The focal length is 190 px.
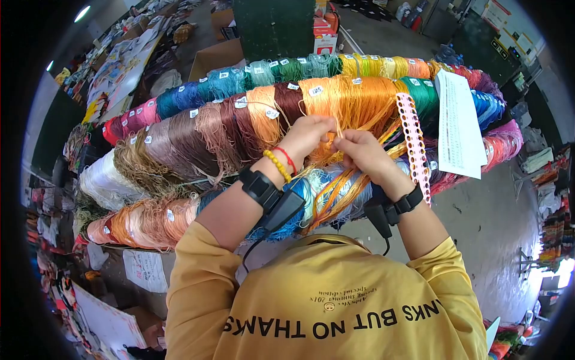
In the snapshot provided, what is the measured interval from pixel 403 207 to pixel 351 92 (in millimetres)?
245

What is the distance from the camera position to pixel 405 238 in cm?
27.2

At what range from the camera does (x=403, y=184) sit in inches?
9.78

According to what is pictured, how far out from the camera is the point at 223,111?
12.41 inches

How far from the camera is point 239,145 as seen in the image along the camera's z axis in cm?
40.5

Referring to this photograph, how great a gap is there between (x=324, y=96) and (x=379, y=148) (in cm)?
14.8

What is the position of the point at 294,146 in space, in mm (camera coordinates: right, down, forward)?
(-12, -54, 261)

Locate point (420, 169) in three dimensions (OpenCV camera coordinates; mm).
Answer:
(266, -34, 357)

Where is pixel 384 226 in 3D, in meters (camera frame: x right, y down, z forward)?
(0.133, 0.067, 0.273)

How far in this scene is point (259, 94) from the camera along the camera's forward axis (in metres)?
0.315

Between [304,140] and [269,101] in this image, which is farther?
[269,101]

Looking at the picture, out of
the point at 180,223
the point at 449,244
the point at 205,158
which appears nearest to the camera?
the point at 449,244

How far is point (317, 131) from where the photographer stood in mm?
272

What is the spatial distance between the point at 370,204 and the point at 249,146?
27.1cm

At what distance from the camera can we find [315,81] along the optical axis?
328mm

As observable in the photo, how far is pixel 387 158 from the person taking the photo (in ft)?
0.850

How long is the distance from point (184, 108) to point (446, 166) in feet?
2.436

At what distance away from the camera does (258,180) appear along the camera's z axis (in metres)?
0.248

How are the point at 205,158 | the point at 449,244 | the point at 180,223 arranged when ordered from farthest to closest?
1. the point at 205,158
2. the point at 180,223
3. the point at 449,244

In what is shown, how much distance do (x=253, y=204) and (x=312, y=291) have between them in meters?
0.141

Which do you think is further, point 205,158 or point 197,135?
point 205,158

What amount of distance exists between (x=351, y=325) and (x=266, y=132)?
13.97 inches
